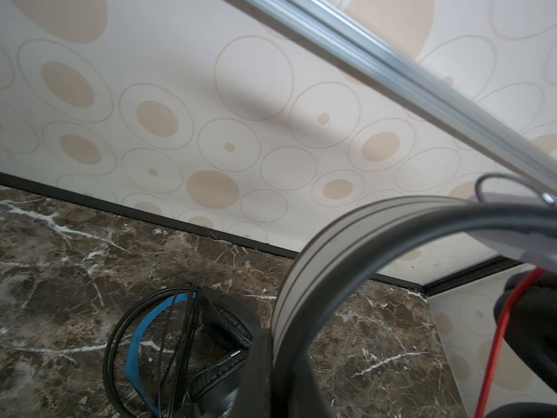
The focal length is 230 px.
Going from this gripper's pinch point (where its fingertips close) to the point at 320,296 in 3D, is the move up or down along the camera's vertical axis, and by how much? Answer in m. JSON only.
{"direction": "up", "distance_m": 0.029}

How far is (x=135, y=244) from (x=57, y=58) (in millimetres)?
282

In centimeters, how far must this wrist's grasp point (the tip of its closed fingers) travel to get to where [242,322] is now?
29.2

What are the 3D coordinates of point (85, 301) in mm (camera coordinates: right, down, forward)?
(-304, 135, 364)

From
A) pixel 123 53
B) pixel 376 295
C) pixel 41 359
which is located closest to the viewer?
pixel 123 53

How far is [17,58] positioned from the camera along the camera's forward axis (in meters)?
0.283

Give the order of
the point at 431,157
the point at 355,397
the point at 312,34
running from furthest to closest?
the point at 355,397
the point at 431,157
the point at 312,34

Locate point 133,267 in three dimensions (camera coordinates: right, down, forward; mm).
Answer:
(-261, 98, 417)

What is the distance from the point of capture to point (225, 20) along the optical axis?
25.7 cm

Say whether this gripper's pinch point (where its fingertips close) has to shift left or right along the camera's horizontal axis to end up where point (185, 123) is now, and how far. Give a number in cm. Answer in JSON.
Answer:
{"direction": "left", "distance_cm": 14.1}

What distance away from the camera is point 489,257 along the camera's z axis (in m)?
0.653

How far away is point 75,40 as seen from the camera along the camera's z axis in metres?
0.271

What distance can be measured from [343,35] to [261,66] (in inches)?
4.05

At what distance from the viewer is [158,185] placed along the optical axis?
451mm

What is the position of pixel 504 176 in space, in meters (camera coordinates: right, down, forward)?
(0.413, -0.056, 0.431)

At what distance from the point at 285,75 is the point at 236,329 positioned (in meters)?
0.342

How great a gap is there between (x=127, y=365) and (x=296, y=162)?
376 millimetres

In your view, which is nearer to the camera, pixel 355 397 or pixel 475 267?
pixel 355 397

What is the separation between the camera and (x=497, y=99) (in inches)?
12.66

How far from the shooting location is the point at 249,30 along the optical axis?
0.264 metres

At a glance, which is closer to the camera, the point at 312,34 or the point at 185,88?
the point at 312,34

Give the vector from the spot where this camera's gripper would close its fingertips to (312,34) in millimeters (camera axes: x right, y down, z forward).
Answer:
(36, -217, 144)

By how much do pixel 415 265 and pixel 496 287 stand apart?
0.202m

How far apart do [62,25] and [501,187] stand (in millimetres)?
714

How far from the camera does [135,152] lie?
393mm

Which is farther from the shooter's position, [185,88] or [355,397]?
[355,397]

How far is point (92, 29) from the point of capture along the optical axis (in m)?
0.263
